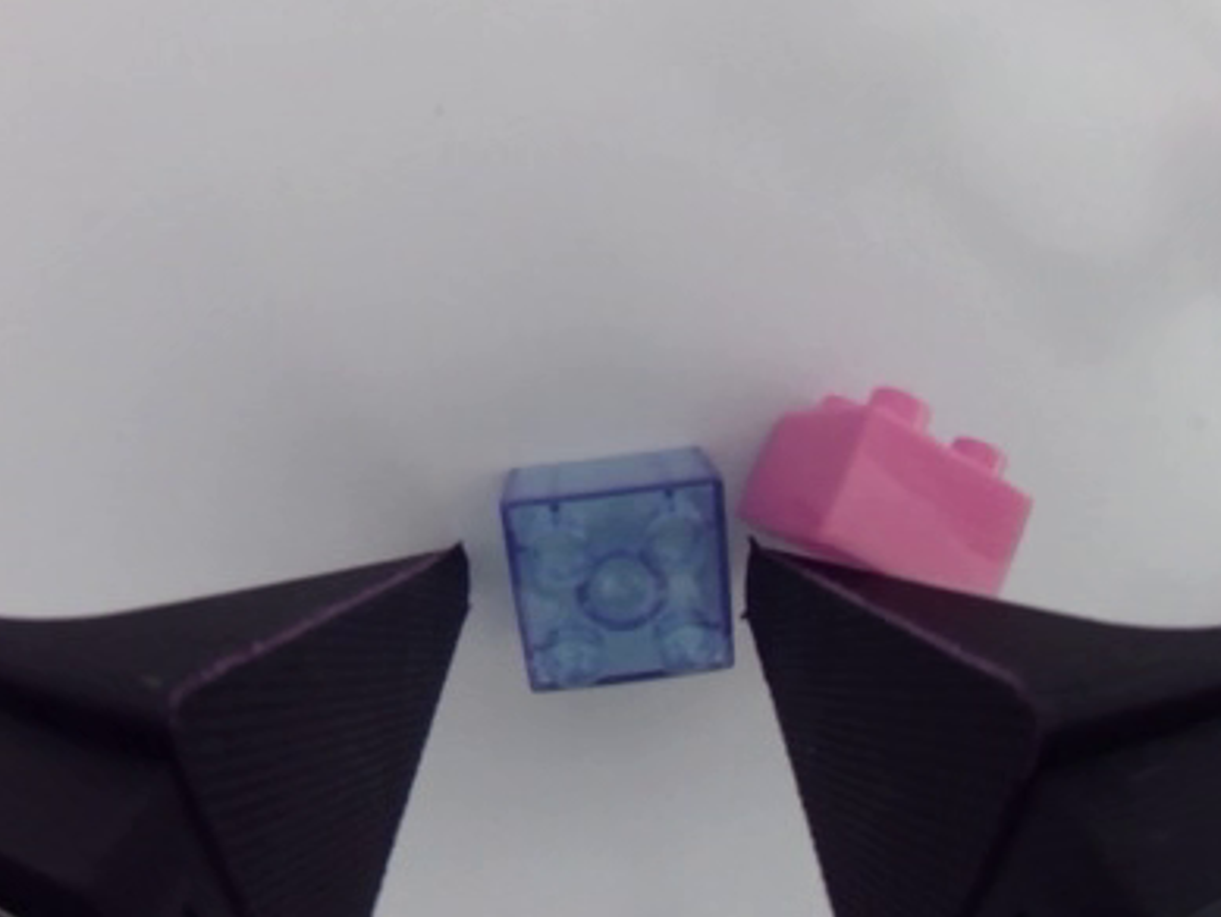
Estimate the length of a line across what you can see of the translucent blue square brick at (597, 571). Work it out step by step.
Real span ~ 3.0 cm
Edge pixels: (513, 582), (725, 555)
Apparent span = sqrt((725 - 513)**2 + (582 - 555)**2) = 214 px
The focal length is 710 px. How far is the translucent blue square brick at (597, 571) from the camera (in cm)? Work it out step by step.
Distance = focal length * real span / apparent span = 710 * 3.0 / 214 = 10.0 cm
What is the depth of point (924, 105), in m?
0.109
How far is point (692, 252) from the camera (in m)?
0.111
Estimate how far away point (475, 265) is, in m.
0.110
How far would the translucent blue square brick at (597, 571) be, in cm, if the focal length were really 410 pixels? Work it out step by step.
Distance = focal length * real span / apparent span = 410 * 3.0 / 214 = 5.7 cm
